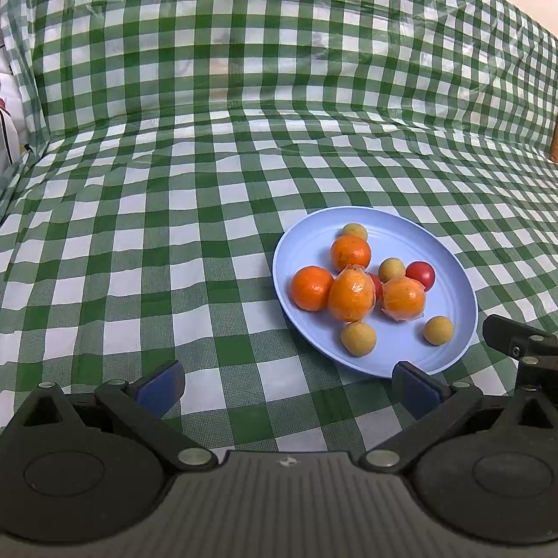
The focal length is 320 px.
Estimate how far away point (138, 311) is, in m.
0.26
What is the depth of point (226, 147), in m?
0.44
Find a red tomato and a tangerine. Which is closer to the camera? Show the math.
Red tomato: at (422, 272), depth: about 29.2 cm
Tangerine: at (310, 287), depth: about 26.0 cm
Compare the depths: 26.0 < 29.2
Closer to the camera: tangerine
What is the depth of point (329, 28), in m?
0.45
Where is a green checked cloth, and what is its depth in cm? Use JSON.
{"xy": [188, 128], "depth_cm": 45.6}
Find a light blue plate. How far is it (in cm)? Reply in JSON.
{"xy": [393, 237], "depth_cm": 34.4}
